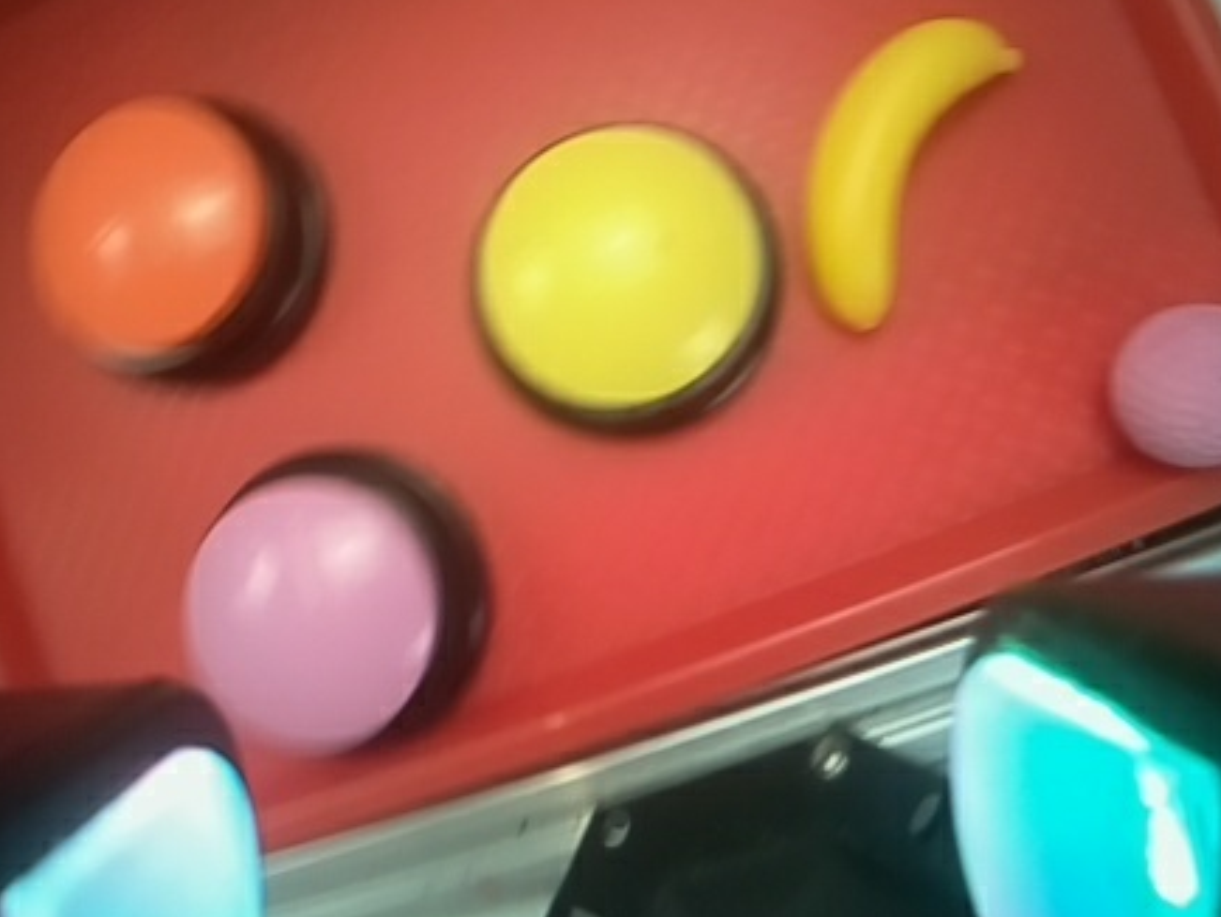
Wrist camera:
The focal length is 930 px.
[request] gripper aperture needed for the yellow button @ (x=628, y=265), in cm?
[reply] That'd be about 7.6 cm.
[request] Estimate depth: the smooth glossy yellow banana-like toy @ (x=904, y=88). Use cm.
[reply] I'd estimate 24.5 cm.
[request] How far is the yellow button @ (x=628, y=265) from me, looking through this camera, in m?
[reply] It's roughly 0.236 m from the lens.
